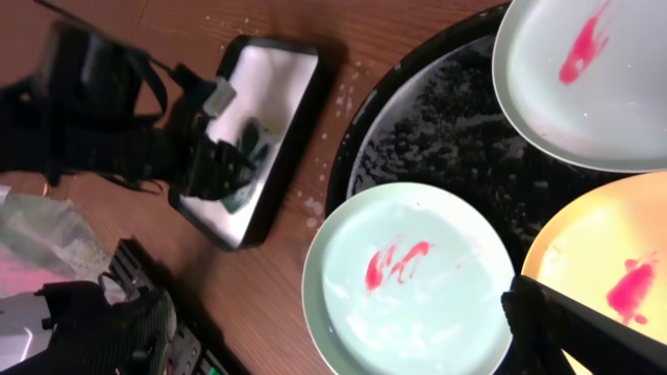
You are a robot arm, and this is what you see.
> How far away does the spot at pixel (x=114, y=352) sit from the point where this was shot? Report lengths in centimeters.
Around 7.1 centimeters.
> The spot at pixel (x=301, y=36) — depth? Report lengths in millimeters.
Around 465 millimeters.
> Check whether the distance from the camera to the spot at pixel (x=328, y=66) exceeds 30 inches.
No.
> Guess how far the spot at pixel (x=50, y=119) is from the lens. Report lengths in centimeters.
Around 25.7 centimeters.
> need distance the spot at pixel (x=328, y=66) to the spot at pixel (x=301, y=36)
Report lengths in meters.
Around 0.076 meters.
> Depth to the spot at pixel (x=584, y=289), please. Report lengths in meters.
Around 0.237 meters.
